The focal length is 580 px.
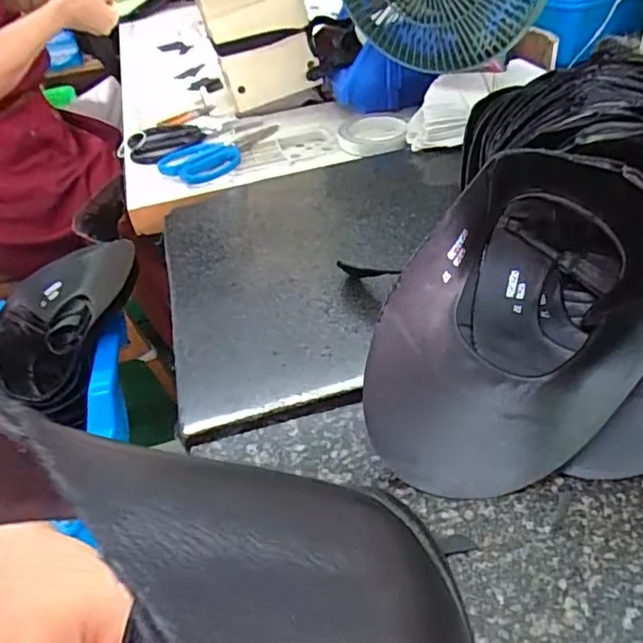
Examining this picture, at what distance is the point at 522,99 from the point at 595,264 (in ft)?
0.663

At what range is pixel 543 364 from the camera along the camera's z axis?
1.213 feet

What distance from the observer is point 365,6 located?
2.397 ft

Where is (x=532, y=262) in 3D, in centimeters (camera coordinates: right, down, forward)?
(15.8, -4.3, 42.5)

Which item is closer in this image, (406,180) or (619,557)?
(619,557)

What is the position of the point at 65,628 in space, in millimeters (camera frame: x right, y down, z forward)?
(-69, 84, 156)

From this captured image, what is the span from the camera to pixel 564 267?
42.3 cm

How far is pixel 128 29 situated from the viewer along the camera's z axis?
5.033 ft

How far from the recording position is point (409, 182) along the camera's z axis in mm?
653

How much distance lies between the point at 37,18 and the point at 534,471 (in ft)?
3.522

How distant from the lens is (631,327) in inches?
13.62

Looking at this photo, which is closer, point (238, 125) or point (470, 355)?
point (470, 355)

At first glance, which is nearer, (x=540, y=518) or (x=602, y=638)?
(x=602, y=638)

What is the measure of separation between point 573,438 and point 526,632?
111mm

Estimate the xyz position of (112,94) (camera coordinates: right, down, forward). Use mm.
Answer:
(-514, -558, 1489)

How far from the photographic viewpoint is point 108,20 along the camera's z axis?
45.38 inches

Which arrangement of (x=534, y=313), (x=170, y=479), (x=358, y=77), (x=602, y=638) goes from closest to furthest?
(x=170, y=479), (x=602, y=638), (x=534, y=313), (x=358, y=77)

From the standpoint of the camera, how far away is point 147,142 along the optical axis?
88.2cm

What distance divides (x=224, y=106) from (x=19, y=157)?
44.1 centimetres

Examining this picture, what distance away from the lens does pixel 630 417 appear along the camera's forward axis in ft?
1.120

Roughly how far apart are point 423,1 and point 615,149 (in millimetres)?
435

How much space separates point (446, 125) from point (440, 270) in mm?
391

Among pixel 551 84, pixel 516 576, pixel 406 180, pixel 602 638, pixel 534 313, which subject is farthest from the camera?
pixel 406 180
